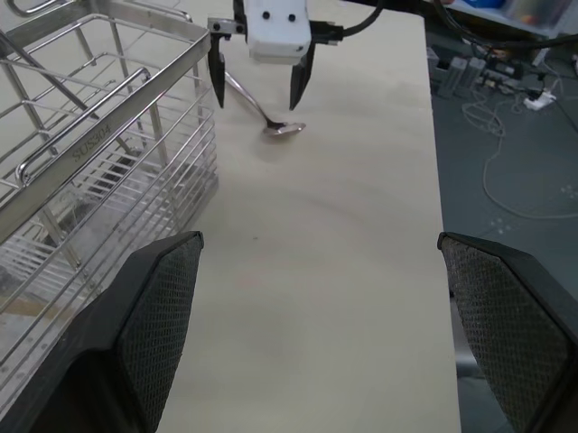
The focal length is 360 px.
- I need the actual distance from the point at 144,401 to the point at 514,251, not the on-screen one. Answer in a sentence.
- The estimated distance from the point at 514,251 to the point at 144,401 is 80mm.
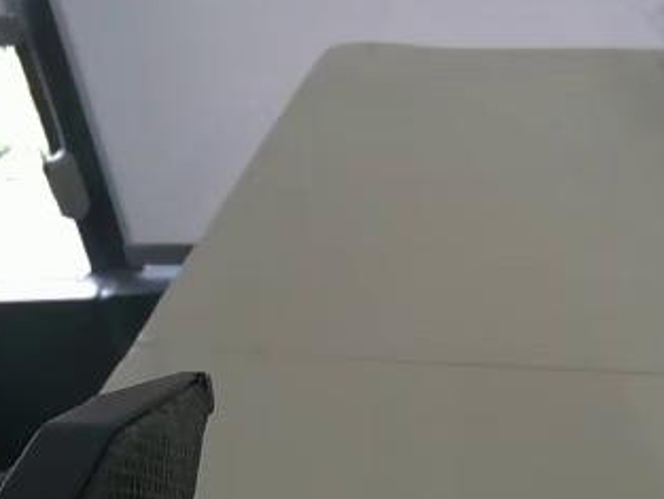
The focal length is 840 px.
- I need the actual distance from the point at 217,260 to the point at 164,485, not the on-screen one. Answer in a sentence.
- The estimated distance from the point at 164,485 to the point at 217,260 is 378mm.
